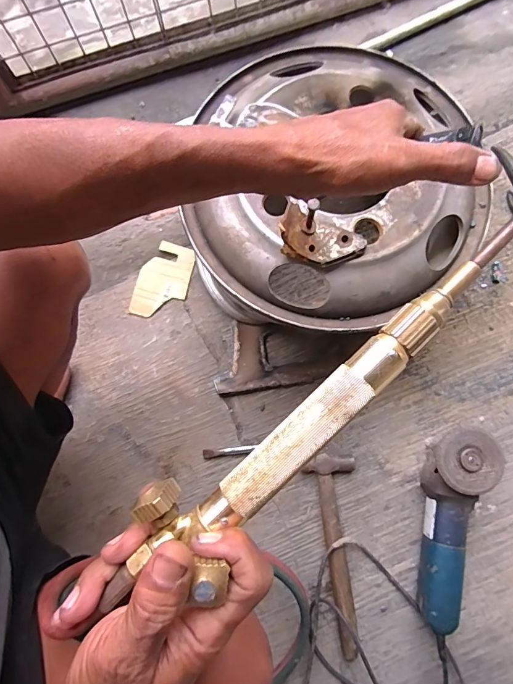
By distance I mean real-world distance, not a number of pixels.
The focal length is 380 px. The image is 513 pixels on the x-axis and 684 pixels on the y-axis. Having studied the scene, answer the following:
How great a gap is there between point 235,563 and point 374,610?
0.525 meters

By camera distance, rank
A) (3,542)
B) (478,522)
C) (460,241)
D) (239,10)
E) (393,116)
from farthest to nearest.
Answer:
(239,10)
(478,522)
(460,241)
(3,542)
(393,116)

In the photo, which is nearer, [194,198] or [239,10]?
[194,198]

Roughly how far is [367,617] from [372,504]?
0.168 m

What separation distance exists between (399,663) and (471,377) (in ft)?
1.527

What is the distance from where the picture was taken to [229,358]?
0.671 meters

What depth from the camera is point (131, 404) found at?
0.662m

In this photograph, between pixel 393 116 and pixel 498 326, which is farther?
pixel 498 326

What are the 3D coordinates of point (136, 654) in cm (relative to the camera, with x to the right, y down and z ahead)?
(-5.6, 14.7, 17.0)

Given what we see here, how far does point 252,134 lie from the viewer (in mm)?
248

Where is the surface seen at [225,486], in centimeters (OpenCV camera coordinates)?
(-1.8, 8.4, 21.4)

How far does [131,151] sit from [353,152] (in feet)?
0.466

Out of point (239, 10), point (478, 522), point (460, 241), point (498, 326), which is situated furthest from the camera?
point (239, 10)

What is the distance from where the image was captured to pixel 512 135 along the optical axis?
2.505 ft

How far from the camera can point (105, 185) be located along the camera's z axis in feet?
0.834

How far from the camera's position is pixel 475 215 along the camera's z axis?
0.533 m

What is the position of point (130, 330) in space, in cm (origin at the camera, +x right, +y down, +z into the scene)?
(-23.0, -1.9, 69.5)

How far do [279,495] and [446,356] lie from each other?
0.375 metres

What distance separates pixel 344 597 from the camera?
1.780 feet

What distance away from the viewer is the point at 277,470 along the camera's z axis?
206mm

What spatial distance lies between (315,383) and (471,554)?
363 mm

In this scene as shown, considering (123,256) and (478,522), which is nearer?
(478,522)

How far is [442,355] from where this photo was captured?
0.654 m
